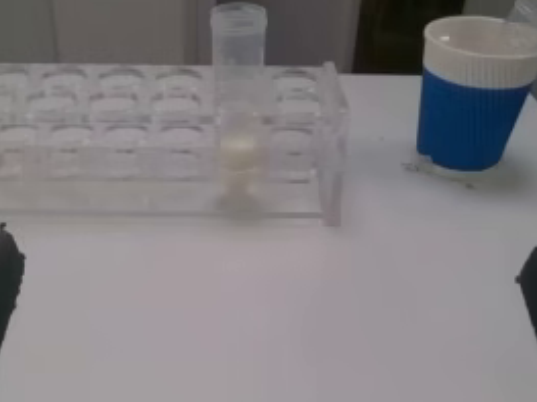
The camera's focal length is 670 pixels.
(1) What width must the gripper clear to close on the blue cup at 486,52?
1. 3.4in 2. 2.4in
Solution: 2
